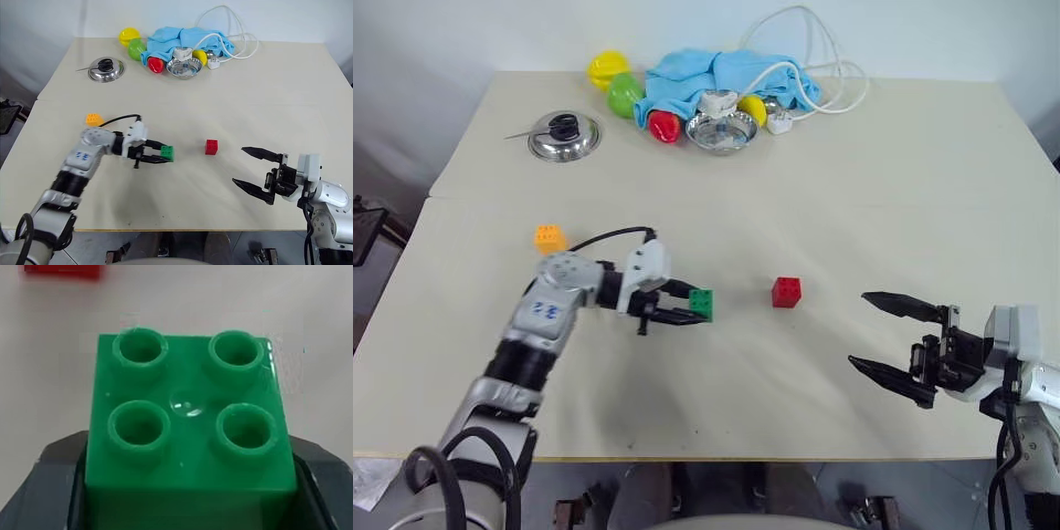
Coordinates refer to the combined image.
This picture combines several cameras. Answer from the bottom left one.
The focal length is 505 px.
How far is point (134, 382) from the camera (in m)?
0.082
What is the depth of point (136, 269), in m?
0.209
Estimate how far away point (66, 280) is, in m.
0.202
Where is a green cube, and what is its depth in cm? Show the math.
Pixel: (189, 448)
Edge pixels: (87, 450), (292, 454)
Size in pixels = sqrt((292 - 87)^2 + (454 - 450)^2) = 205 px
True size: about 3.1 cm
Depth = focal length * true size / size in pixels = 505 * 3.1 / 205 = 7.6 cm
